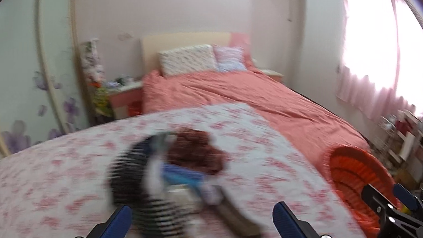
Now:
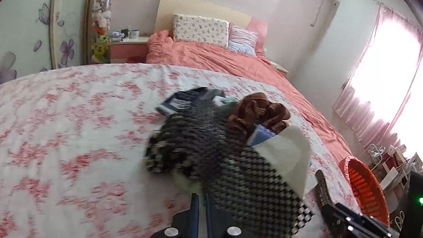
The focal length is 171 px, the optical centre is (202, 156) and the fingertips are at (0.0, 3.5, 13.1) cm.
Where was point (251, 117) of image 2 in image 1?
[181, 151]
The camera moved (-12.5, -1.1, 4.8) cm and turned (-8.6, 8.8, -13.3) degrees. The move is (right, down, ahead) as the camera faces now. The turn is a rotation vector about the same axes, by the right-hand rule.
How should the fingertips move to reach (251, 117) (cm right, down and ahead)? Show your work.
Match in image 1: (181, 151)
Lens distortion: small
With the camera's turn undone = (181, 151) rotated by (8.6, -8.8, 13.3) degrees = (158, 117)
Disparity in x = 158 - 251 = -93 px
Pixels from centre = 158 - 202 = -44 px
Depth = (focal length * move right - pixels from centre * move ahead) / disparity = (171 * (-12.5) - (-44) * 4.8) / (-93) = (-2137.5 - (-211.2)) / (-93) = -1926.3 / (-93) = 20.7 cm
Right of the camera ≈ 6.2 cm
Down from the camera ≈ -5.1 cm
From the fingertips = (right, down, depth) - fingertips = (6.2, -5.1, 20.7) - (0.0, 3.5, 13.1) = (6.2, -8.6, 7.6) cm
If I closed now, would that point be between the fingertips? no
